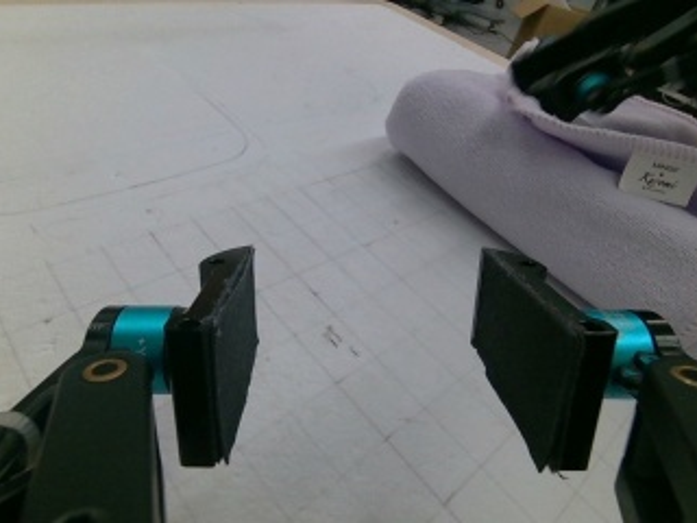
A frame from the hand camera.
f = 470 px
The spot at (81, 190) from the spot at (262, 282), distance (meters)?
0.091

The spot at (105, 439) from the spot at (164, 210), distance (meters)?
0.162

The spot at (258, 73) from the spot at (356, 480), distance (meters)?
0.283

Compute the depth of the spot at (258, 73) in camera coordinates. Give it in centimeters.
32.9

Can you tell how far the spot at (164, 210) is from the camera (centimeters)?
20.1

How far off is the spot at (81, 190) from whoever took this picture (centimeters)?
19.6

